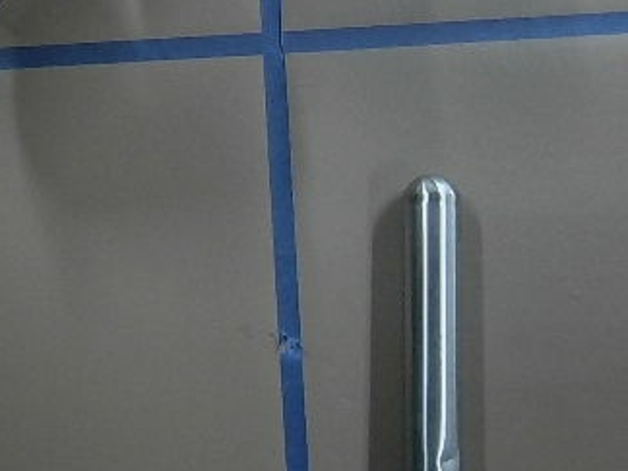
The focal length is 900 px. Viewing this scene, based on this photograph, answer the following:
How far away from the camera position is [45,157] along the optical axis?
388 mm

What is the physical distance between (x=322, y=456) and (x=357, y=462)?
0.050 feet

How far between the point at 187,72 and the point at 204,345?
12.1 cm

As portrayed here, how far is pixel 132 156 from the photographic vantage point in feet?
1.284

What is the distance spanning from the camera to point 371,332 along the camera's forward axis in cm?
40.0

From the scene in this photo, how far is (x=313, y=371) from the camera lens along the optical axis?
0.398 meters

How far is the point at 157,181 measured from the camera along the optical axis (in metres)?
0.392

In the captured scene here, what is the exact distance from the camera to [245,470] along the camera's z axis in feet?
1.300

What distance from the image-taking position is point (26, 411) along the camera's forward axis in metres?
0.388

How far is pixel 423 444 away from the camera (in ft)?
1.259

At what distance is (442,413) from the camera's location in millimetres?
384

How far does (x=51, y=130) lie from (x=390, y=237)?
15.7 cm

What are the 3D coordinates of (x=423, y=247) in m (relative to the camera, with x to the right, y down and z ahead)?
(0.046, 0.005, 0.386)

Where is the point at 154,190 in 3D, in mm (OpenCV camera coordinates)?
(-70, -20, 392)

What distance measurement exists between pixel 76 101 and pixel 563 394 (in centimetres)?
24.8

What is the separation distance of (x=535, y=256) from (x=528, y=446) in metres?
0.083

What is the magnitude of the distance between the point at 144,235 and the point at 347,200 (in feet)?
0.298

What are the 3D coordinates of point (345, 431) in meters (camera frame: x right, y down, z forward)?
(0.013, 0.085, 0.400)
